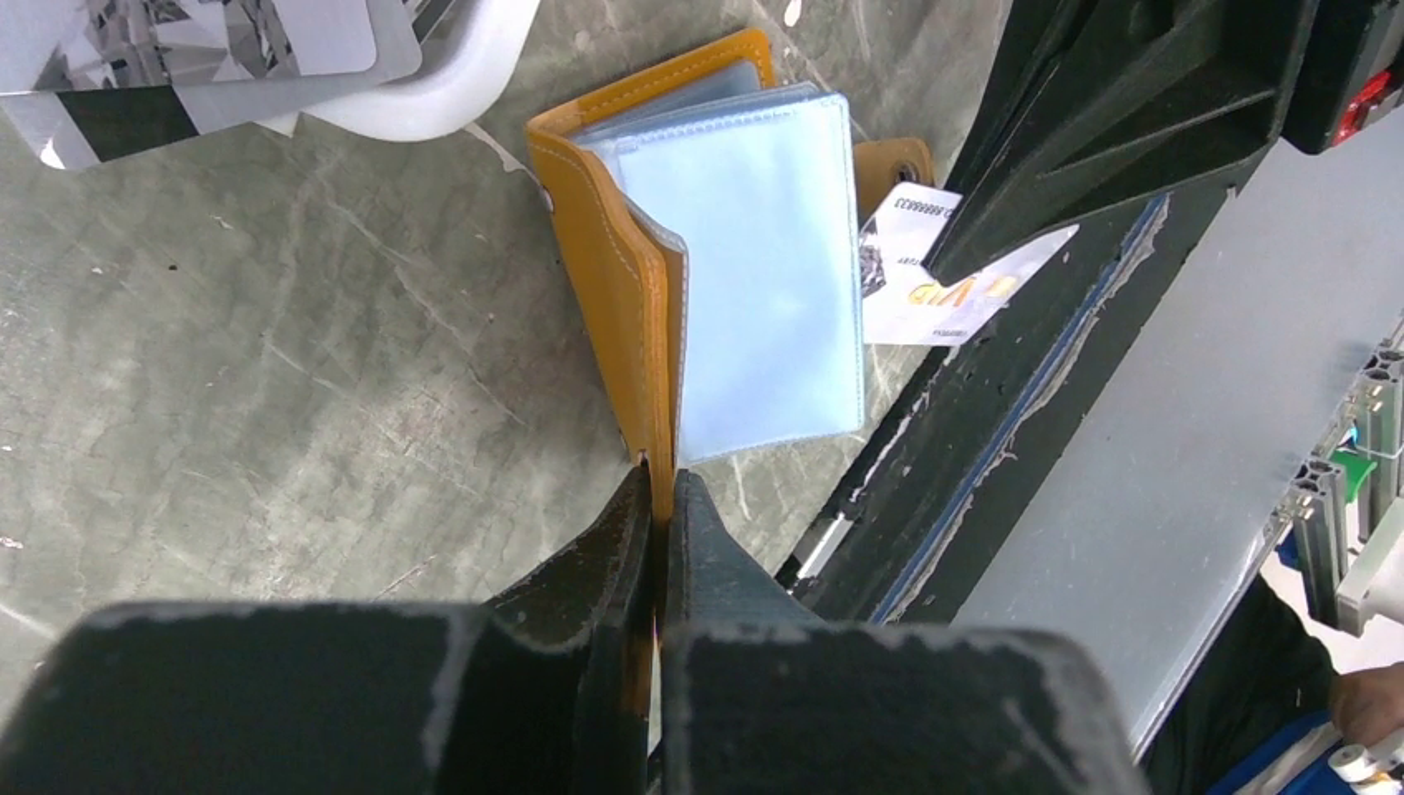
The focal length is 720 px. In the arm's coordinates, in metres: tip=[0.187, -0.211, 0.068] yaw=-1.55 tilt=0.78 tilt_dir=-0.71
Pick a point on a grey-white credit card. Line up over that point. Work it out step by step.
Grey-white credit card: at (85, 128)
Going straight down, the gripper lands at: (556, 402)
Gap right in the picture ≈ -0.083 m
Gap up in the picture ≈ 0.069 m
Picture right, in the arm's axes = (cos(yaw), sin(yaw)) = (cos(-1.55), sin(-1.55)) = (0.021, -1.000)
Picture up, in the arm's axes = (-sin(yaw), cos(yaw)) = (1.000, 0.021)
Move = gap right × picture right + gap up × picture up = -0.083 × (0.021, -1.000) + 0.069 × (1.000, 0.021) = (0.067, 0.084) m
New position = tip + move = (0.187, -0.211) + (0.067, 0.084) = (0.254, -0.127) m
Distance to move = √(0.067² + 0.084²) = 0.107 m
Lined up before the move (within 0.02 m)? 0.107 ≥ 0.02, so no
